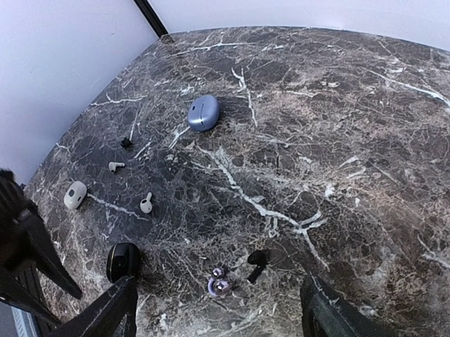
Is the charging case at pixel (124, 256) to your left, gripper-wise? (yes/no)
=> yes
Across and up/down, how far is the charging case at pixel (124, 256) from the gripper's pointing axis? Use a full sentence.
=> To line the gripper up with the charging case at pixel (124, 256) in its own frame, it should move 11.0 centimeters left and 11.3 centimeters down.
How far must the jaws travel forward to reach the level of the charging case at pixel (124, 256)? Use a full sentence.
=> To be level with the charging case at pixel (124, 256), the gripper must still advance 12.1 centimeters.
